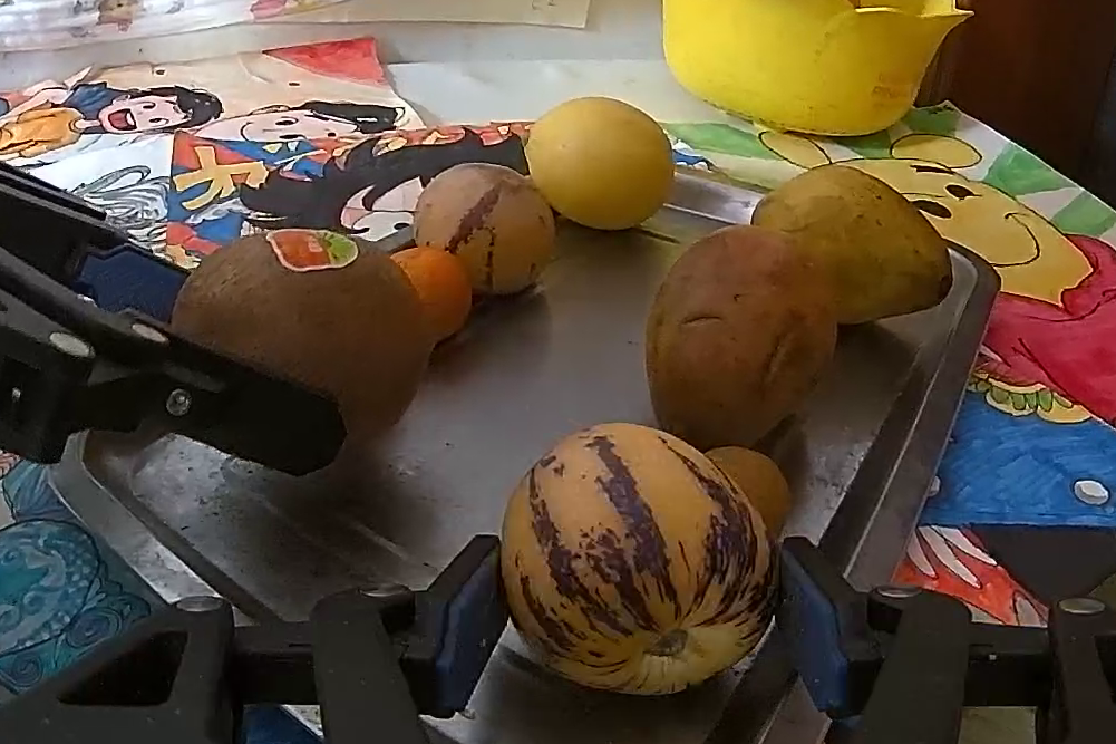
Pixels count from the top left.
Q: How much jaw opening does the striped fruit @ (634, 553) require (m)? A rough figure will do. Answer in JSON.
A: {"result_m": 0.05}
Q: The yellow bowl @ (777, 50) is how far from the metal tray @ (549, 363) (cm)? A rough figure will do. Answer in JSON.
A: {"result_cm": 27}
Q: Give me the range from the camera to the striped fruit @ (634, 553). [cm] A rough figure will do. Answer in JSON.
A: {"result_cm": 12}
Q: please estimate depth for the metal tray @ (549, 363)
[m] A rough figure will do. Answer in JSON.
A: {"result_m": 0.26}
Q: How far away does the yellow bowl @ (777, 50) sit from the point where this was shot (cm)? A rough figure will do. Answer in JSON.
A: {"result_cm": 44}
